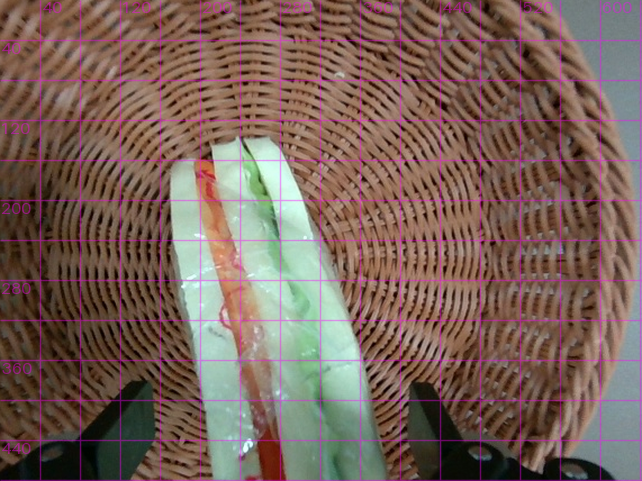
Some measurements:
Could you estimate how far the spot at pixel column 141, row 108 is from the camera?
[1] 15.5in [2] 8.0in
2
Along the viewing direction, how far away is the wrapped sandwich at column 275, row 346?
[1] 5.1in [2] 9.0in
1
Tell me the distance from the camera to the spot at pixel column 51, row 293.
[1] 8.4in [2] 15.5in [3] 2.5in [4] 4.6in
1
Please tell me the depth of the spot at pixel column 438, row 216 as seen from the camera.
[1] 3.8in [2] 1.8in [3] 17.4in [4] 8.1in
4
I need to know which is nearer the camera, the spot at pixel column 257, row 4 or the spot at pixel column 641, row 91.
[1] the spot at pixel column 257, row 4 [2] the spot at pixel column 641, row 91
1
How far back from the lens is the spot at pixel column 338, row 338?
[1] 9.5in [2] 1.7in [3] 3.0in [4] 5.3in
4
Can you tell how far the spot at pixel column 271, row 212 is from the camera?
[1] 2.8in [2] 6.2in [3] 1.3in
2
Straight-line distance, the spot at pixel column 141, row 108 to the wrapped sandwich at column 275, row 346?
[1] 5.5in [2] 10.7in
1
